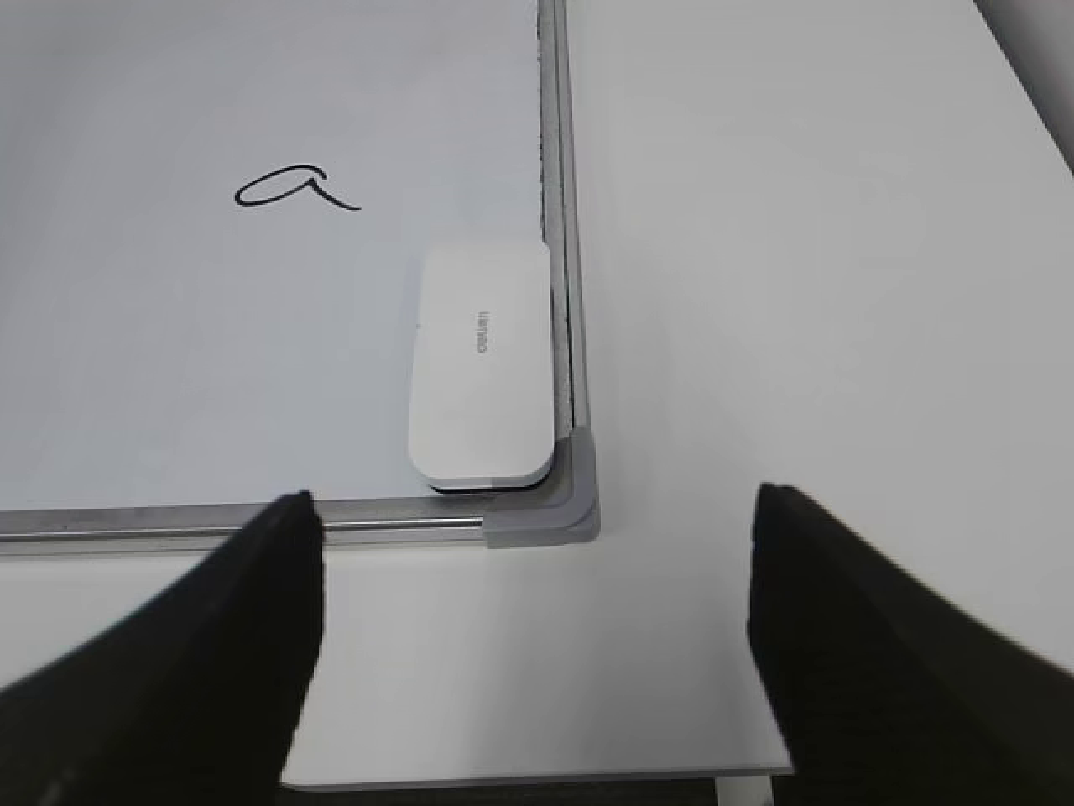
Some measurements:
Question: What width must the gripper clear to close on the eraser? Answer in a sentence.
Answer: The estimated width of the eraser is 2.4 inches.

Question: How far away from the viewer does the eraser sit? Answer in a sentence.
Answer: Relative to the camera, the eraser sits at a depth of 13.9 inches.

